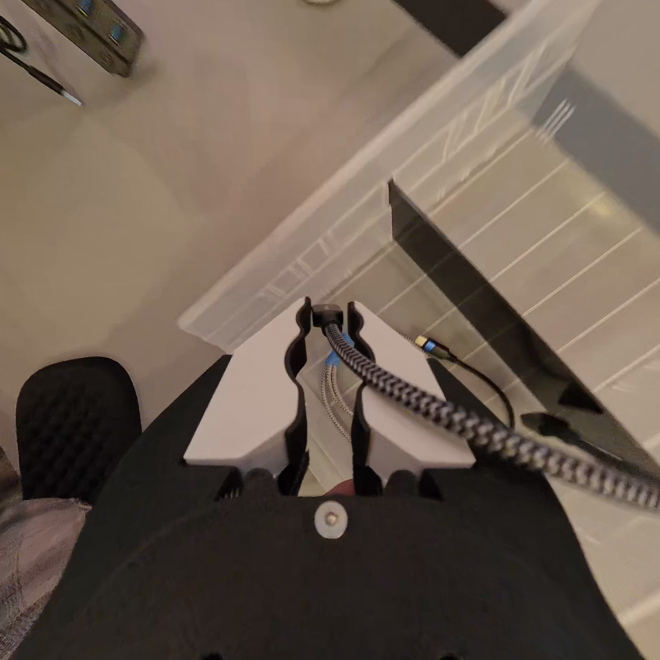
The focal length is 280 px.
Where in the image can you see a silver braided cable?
(324, 381)

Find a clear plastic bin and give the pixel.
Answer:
[357, 221]

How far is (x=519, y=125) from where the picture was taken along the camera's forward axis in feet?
0.675

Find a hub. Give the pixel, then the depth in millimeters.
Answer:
(103, 32), 241 millimeters

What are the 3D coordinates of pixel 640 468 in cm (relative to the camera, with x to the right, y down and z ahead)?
(15.6, 7.0, 13.9)

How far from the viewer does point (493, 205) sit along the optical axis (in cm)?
21.2

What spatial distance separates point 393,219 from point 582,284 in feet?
0.472

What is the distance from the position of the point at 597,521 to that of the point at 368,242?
0.656ft

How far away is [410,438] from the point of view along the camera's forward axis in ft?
0.223

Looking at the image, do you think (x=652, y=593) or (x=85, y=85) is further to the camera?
(x=85, y=85)

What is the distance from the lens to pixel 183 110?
0.266 meters

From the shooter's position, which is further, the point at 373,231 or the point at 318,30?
the point at 318,30

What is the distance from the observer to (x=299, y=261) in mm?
163

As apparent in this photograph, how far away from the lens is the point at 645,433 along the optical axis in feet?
0.531

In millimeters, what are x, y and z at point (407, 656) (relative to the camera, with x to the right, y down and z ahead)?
(10, 43, 36)

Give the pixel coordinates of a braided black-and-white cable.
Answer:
(409, 388)

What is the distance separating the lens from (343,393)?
22.6 centimetres

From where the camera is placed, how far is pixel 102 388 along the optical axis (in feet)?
0.839

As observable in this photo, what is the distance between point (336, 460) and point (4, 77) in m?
0.539

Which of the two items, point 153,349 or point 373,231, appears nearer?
point 373,231

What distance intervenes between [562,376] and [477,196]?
146 mm
